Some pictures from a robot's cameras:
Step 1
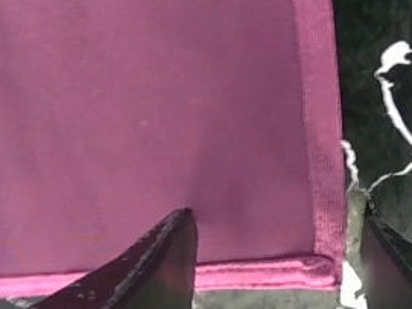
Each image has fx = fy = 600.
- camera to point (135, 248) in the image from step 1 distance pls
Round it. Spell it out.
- twelve centimetres
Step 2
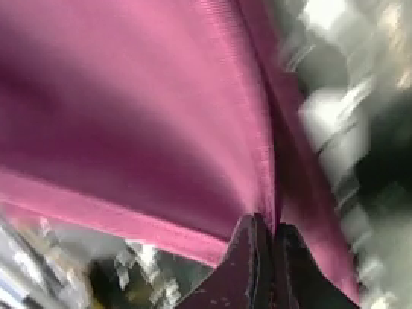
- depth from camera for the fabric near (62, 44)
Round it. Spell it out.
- nineteen centimetres
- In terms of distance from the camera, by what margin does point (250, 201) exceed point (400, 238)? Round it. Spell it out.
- three centimetres
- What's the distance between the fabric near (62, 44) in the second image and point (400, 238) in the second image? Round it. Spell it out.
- twelve centimetres
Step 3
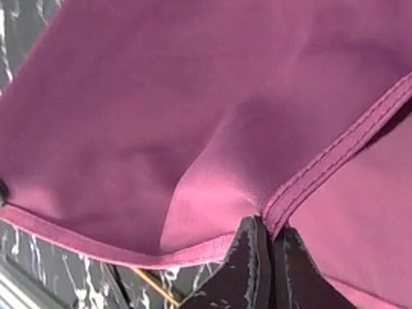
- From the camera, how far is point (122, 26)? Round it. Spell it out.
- thirty-one centimetres
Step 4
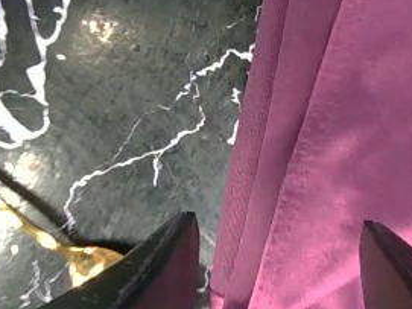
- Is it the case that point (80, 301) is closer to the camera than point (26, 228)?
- yes
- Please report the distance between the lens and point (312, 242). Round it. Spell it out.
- nineteen centimetres
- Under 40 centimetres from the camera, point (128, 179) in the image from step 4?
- yes
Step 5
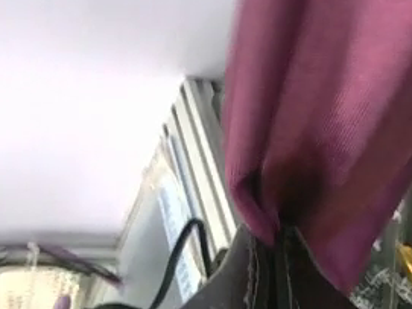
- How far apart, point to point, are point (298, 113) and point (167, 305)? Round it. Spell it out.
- fifty centimetres
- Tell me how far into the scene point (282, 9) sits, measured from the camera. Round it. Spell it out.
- thirteen centimetres
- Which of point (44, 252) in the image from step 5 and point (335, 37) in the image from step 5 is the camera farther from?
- point (44, 252) in the image from step 5
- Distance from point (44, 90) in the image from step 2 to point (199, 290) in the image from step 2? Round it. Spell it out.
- thirteen centimetres
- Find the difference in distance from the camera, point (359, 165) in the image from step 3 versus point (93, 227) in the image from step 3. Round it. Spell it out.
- five centimetres
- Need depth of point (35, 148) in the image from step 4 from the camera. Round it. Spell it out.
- twenty-one centimetres
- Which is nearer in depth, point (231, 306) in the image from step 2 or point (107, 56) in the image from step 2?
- point (231, 306) in the image from step 2
